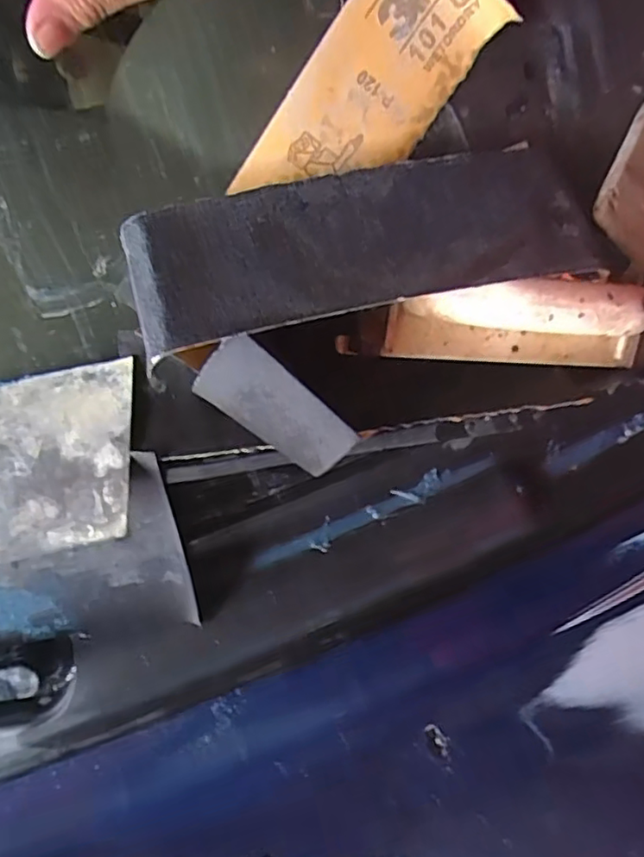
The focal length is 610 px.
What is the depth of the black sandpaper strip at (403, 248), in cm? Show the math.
Edges: (132, 294), (575, 201)
Actual size ≈ 23.3 cm
Size in pixels = sqrt((575 - 132)^2 + (294 - 201)^2) = 453 px
Depth = focal length * actual size / size in pixels = 610 * 23.3 / 453 = 31.4 cm
